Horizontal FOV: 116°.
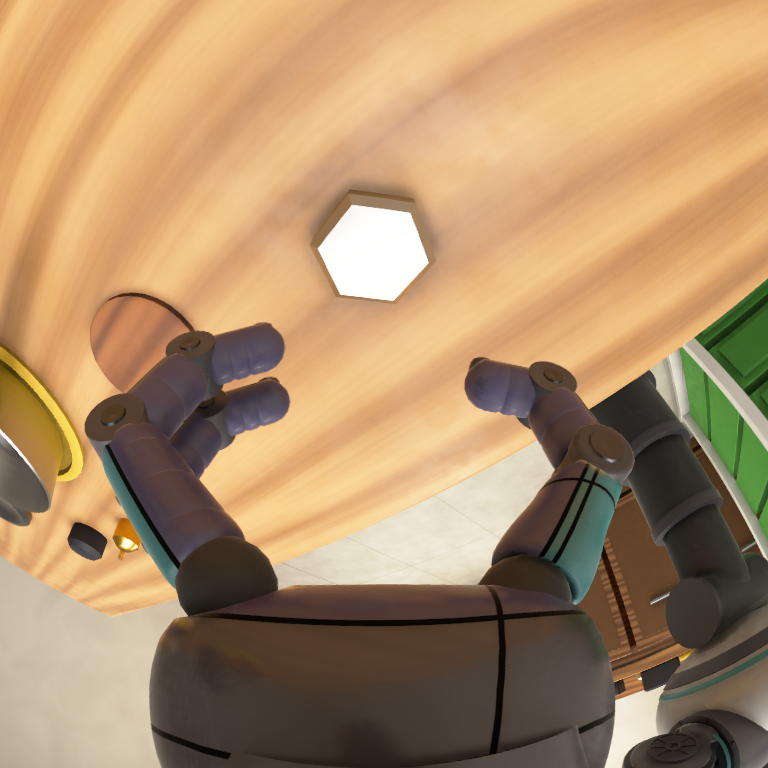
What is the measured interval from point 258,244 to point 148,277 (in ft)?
0.200

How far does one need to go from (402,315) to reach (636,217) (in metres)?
0.127

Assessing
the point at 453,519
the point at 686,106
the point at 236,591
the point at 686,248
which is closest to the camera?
the point at 236,591

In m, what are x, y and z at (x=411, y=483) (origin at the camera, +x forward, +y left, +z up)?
(0.260, -0.019, -0.070)

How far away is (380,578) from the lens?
94.35 inches

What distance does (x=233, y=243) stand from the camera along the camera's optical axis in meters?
0.150

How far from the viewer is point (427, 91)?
0.113 meters

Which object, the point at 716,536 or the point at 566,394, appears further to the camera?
the point at 716,536

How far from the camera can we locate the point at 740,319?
887 millimetres

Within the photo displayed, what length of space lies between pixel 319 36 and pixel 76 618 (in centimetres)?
297.1

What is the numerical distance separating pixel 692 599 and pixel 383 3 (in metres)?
0.553

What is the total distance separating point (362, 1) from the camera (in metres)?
0.088

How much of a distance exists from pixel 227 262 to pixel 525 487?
1.859 metres

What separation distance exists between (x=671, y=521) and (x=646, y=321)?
0.347 metres

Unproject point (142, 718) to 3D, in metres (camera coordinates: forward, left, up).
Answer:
(1.438, 1.598, -2.213)

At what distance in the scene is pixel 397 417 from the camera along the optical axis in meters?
0.219

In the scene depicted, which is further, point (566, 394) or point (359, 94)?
point (359, 94)

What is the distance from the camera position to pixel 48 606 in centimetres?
144.3

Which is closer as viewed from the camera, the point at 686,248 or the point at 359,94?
the point at 359,94

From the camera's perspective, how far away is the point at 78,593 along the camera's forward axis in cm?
54.4

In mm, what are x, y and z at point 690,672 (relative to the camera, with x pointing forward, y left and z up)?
(222, -323, -304)

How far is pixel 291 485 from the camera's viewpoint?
0.259 m

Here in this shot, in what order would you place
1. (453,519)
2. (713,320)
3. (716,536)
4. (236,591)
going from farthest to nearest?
1. (453,519)
2. (716,536)
3. (713,320)
4. (236,591)
